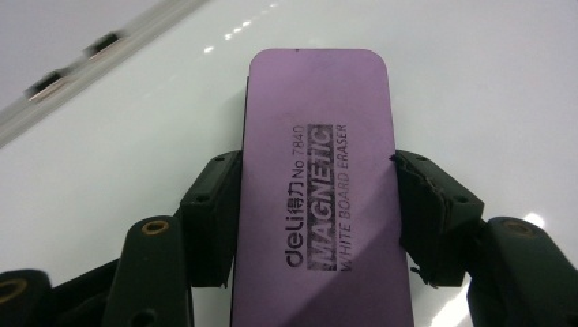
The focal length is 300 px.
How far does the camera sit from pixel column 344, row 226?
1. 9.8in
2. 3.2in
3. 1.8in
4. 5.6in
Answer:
2.
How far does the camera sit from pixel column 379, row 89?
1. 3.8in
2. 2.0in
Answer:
1.
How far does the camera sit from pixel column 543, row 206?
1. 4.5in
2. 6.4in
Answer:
1.
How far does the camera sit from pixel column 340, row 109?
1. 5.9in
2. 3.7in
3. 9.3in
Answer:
2.
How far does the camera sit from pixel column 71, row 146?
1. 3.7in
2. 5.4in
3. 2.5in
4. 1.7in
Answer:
2.
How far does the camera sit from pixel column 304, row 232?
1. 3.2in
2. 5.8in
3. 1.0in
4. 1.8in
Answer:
1.
